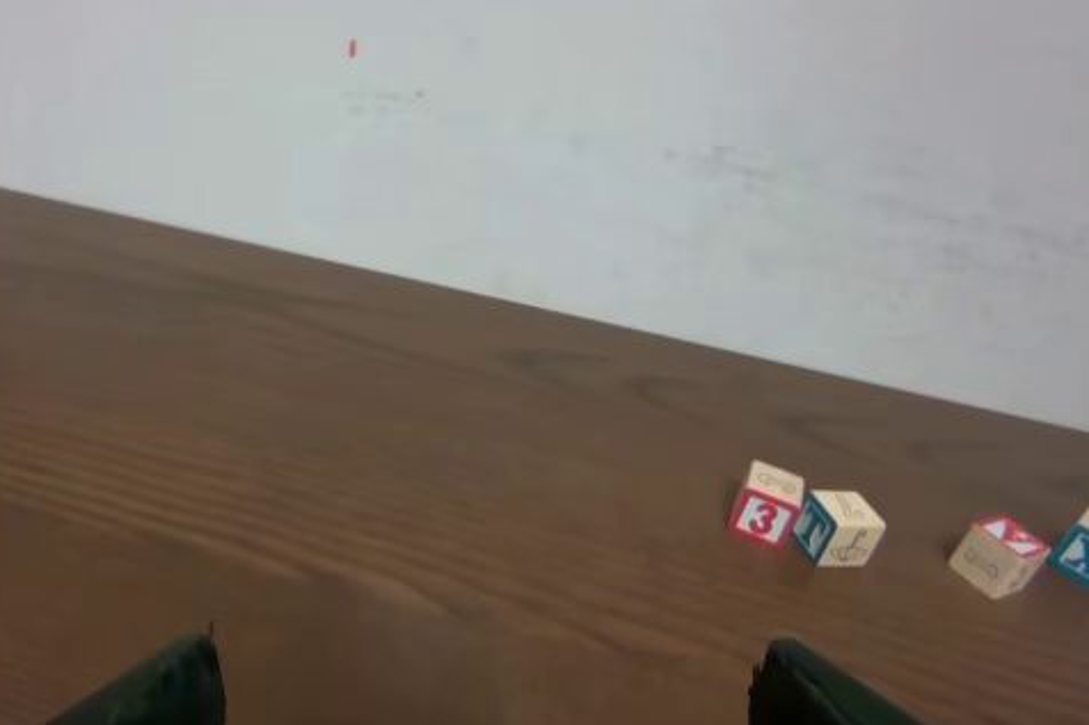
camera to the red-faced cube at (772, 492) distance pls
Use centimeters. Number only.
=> 39.1
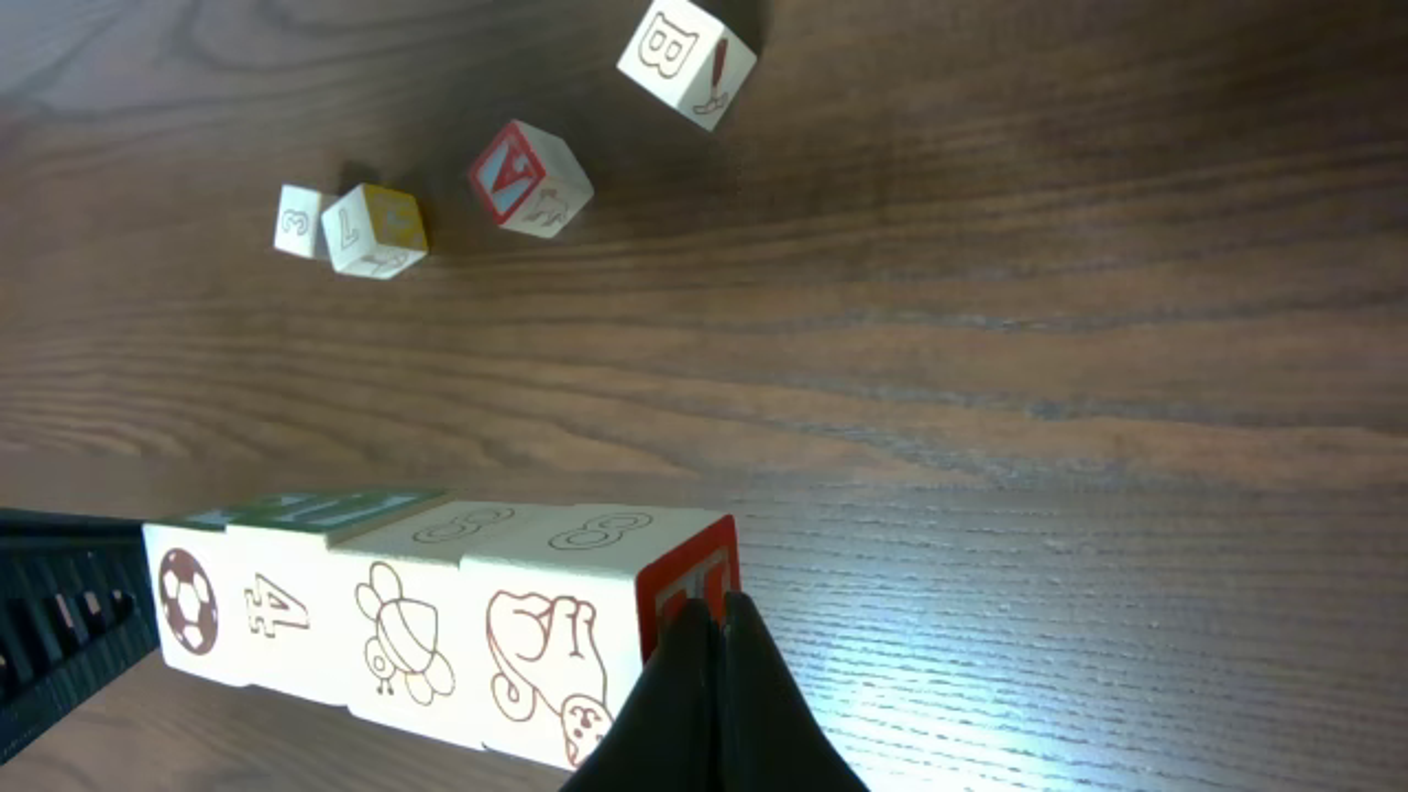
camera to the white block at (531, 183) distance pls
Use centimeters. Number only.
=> 26.3
